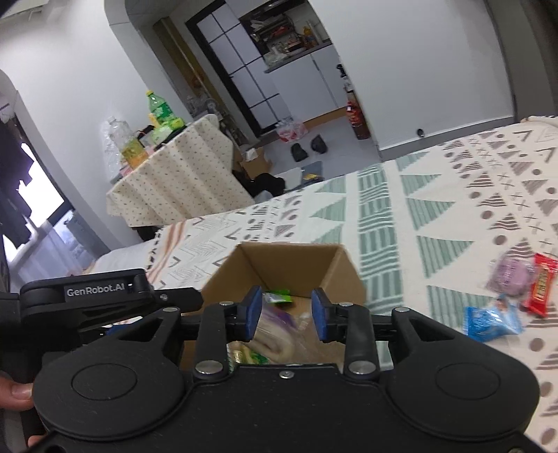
Question: Camera-to-spot at pixel (222, 24) range?
A. 4176 mm
B. 2362 mm
Answer: B. 2362 mm

Question: The spot at pixel (187, 98) is further than the spot at pixel (141, 304) by how much?
A. 7847 mm
B. 4484 mm
C. 2562 mm
Answer: C. 2562 mm

Question: For this image, determine the depth of the spot at pixel (248, 313).
A. 54 mm
B. 100 mm
Answer: B. 100 mm

Question: Is distance camera to the spot at pixel (160, 32) smaller than 5500 mm?
A. No
B. Yes
Answer: B. Yes

